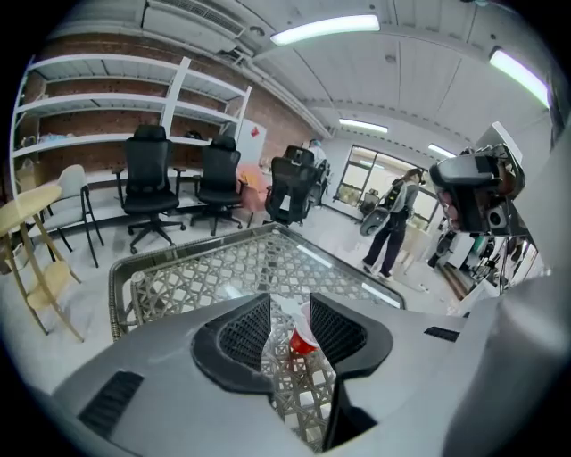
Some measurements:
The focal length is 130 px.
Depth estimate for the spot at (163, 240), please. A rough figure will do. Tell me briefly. The camera is 4 ft from the spot at (163, 240).
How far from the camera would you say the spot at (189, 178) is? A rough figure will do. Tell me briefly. I'd estimate 7 ft.
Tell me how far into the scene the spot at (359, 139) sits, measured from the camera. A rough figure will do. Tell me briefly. It's 13 ft away.
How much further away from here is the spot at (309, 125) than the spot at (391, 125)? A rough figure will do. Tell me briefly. Roughly 4 ft farther from the camera.
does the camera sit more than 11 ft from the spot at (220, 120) no
